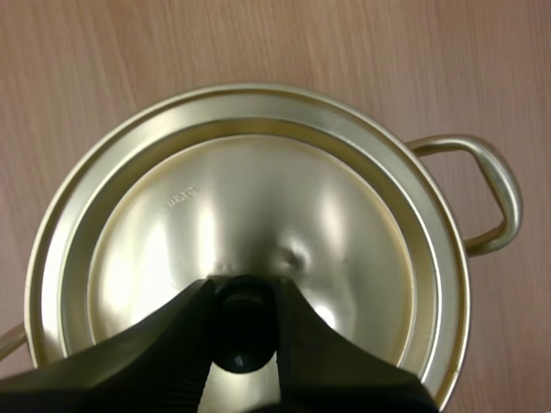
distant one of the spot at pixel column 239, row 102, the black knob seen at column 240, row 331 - The spot at pixel column 239, row 102.
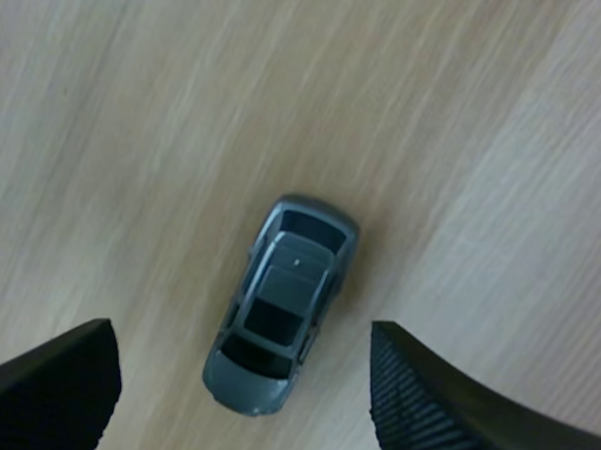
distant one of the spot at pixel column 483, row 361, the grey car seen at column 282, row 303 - The spot at pixel column 483, row 361.
